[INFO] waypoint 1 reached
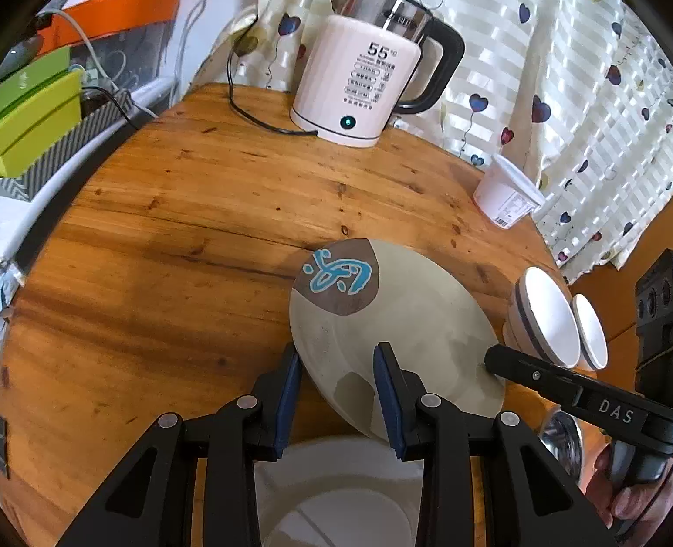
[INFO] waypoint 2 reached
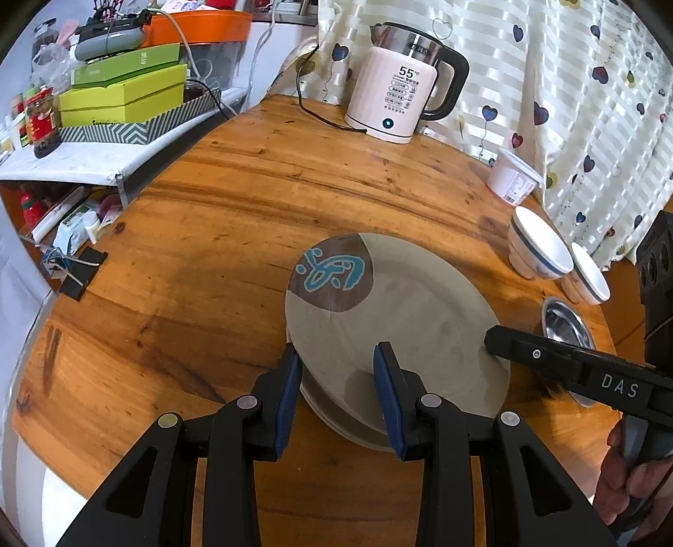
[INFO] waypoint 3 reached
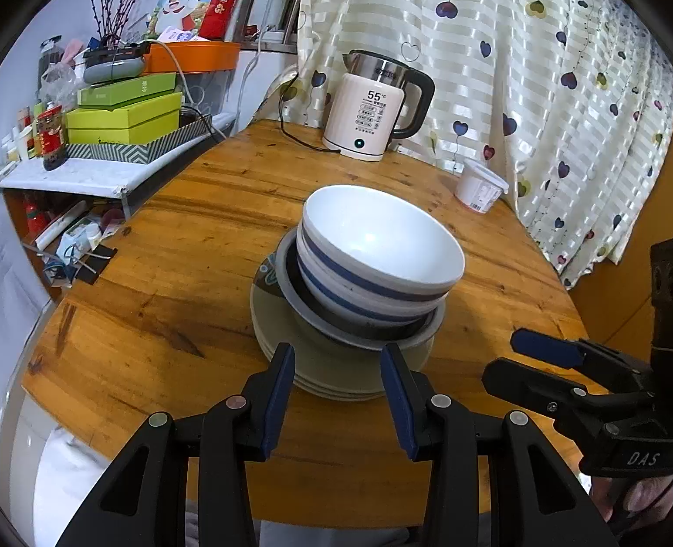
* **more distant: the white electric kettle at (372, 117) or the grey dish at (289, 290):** the white electric kettle
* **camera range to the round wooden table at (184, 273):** 8.8 inches
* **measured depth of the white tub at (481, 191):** 19.3 inches
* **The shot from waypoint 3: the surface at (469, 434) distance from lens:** 2.3 inches
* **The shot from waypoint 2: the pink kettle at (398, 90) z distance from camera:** 15.4 inches
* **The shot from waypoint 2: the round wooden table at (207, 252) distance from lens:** 7.8 inches
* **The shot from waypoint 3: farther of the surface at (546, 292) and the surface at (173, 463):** the surface at (546, 292)
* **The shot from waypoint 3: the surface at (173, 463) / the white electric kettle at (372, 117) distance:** 22.6 inches
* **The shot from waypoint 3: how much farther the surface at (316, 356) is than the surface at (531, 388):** 3.2 inches
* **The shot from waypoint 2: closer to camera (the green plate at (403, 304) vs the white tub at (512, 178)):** the green plate
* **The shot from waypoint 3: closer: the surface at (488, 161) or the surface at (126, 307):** the surface at (126, 307)
